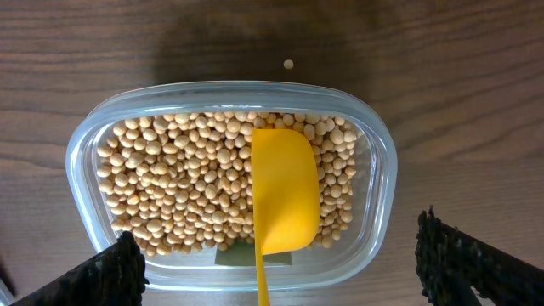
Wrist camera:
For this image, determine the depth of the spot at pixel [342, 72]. approx. 18.2 cm
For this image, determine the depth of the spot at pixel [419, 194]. approx. 22.5 cm
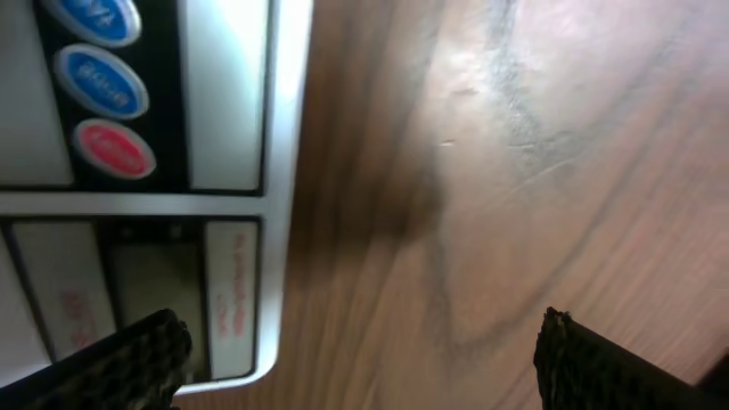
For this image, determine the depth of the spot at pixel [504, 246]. approx. 13.6 cm
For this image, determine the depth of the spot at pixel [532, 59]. approx. 10.1 cm
